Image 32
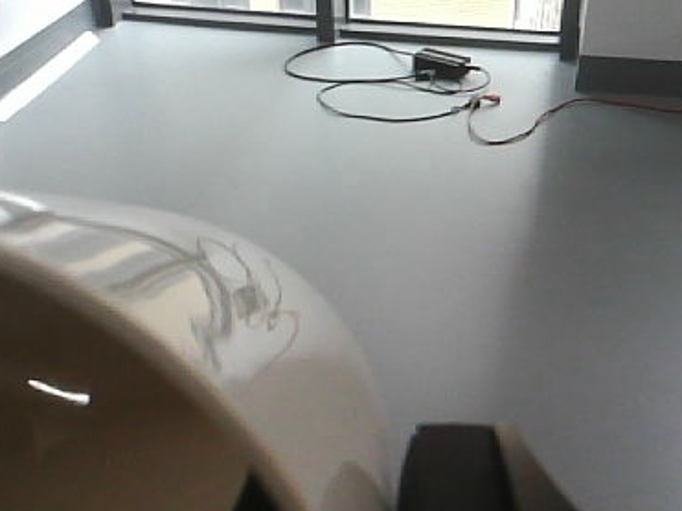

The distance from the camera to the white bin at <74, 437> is 0.5 ft.
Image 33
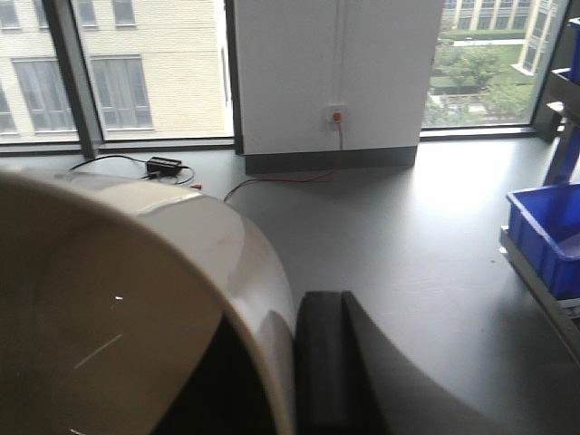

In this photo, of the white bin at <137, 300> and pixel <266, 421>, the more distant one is the white bin at <137, 300>.
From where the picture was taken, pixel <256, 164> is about 7.3 ft away.
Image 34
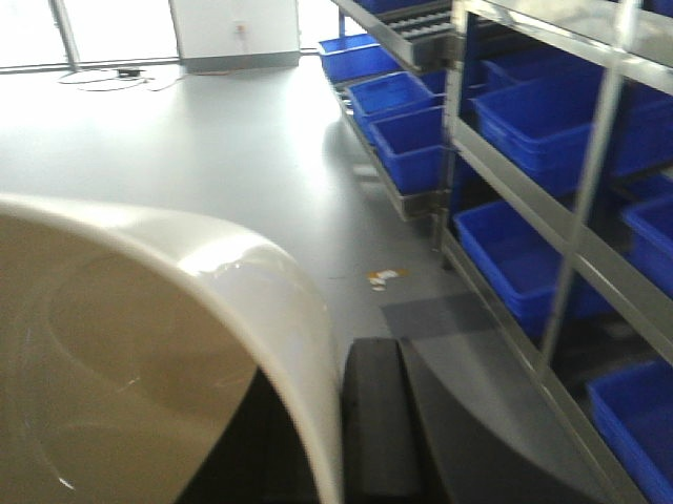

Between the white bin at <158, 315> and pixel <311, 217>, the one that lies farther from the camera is pixel <311, 217>.
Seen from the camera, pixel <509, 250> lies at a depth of 5.4 ft.
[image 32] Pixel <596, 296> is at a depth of 6.0 ft.
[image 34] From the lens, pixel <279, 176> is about 7.9 ft away.
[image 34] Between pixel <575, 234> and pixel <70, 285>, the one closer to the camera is pixel <70, 285>.
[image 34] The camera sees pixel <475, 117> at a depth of 4.9 ft.
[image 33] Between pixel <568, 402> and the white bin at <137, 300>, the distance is 4.6 ft.
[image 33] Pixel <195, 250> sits 0.3 ft from the camera.
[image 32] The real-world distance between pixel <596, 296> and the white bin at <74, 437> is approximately 5.8 ft.
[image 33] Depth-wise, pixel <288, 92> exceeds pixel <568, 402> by 2.8 ft.
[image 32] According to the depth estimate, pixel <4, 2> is 8.8 ft from the camera.
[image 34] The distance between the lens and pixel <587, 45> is 3.1 ft.
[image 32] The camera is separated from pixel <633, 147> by 7.7 ft.
